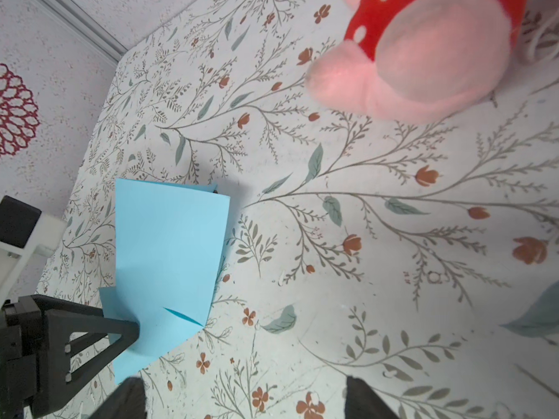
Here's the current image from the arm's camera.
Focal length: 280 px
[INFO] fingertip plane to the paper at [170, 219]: 6.2 inches.
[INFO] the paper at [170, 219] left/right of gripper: Left.
